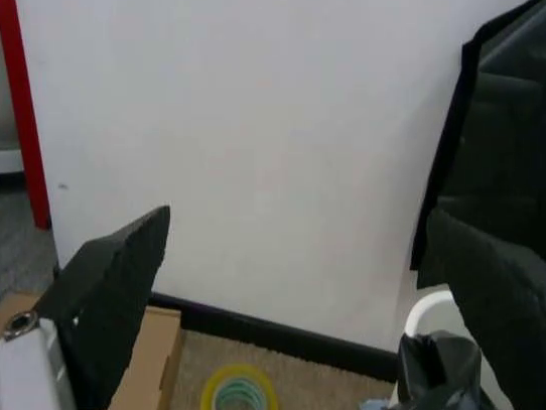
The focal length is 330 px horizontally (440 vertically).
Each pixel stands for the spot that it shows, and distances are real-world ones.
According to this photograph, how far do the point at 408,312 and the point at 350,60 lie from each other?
1.126ft

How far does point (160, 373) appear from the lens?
50.2cm

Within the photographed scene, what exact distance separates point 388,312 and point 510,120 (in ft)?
0.962

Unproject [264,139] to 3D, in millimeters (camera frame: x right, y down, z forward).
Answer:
(-12, -73, 495)

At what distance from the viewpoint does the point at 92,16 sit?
46.0 centimetres

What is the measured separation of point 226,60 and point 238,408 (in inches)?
16.24

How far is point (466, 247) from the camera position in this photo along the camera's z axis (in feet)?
0.338

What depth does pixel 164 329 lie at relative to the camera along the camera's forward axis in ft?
1.830

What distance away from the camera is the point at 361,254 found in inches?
21.41

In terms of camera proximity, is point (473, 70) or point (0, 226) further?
point (0, 226)

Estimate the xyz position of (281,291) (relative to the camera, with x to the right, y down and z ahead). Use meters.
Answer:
(0.016, 0.117, 0.589)

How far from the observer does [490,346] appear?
9.2 centimetres

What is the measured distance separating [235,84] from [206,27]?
2.64 inches

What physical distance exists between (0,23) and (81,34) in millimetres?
298

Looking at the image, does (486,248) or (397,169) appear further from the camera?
(397,169)

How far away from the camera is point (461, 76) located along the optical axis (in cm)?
43.0

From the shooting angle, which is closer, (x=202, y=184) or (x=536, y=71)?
(x=536, y=71)

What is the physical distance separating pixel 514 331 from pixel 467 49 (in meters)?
0.422

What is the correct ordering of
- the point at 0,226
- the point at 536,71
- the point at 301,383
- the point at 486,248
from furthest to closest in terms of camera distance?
the point at 0,226
the point at 301,383
the point at 536,71
the point at 486,248

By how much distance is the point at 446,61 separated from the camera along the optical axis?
43.3cm

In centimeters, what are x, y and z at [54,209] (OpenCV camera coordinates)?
(-38.9, 0.6, 57.9)

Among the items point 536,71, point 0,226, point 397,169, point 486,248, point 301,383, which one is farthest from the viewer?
point 0,226

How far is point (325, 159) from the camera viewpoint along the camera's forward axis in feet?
1.625
